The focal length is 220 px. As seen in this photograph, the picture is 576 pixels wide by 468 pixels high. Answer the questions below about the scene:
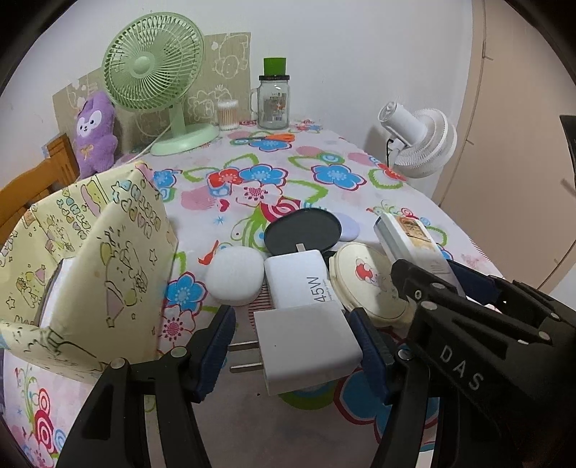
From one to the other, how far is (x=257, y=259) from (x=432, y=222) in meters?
0.233

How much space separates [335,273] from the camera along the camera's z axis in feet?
0.505

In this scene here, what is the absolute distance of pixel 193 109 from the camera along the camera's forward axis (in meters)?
0.474

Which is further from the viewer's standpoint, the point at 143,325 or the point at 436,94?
the point at 436,94

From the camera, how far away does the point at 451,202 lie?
0.997 metres

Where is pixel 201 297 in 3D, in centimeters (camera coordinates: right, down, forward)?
(-7.3, 3.8, 17.0)

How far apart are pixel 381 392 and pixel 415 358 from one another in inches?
0.71

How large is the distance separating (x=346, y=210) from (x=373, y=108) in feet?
2.195

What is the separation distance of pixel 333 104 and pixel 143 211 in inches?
27.75

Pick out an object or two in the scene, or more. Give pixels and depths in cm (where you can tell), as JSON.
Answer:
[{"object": "green desk fan", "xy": [154, 72]}, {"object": "yellow printed fabric box", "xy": [82, 252]}, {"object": "dark round disc", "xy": [302, 232], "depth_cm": 20.1}, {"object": "counter", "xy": [317, 151], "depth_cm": 38.3}, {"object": "cotton-swab tub", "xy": [227, 115], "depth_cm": 46.0}, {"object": "purple plush toy", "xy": [95, 135]}]

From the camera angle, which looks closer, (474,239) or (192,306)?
(192,306)

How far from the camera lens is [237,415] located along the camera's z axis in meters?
0.110

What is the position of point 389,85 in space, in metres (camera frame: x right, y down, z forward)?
(0.371, -0.620, 0.592)

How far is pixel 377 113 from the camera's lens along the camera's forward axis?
672mm

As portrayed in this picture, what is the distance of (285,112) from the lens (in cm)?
44.9

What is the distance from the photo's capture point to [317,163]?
1.126 feet

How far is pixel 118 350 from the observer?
83 mm

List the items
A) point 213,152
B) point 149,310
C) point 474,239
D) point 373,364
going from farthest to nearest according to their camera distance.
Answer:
point 474,239
point 213,152
point 149,310
point 373,364
